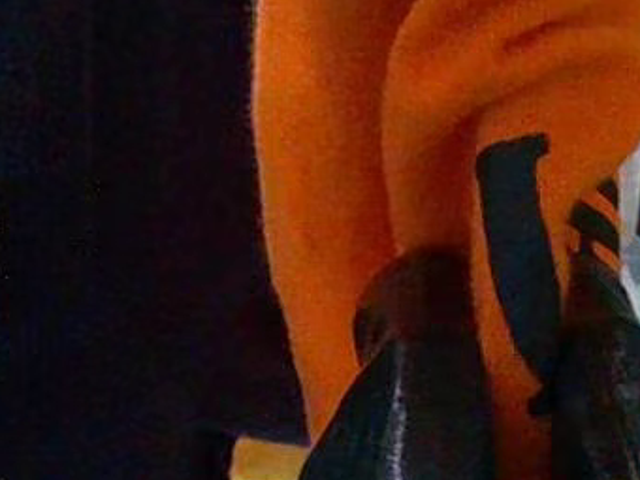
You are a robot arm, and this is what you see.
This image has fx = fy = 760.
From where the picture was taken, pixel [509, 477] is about 7 cm away.
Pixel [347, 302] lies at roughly 10 cm from the camera.
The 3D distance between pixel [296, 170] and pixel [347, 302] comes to 2 cm.
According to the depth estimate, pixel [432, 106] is 7 cm from the camera.
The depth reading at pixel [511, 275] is 7 cm.
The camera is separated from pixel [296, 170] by 10 cm.
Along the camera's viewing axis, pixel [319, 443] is 7 cm out.
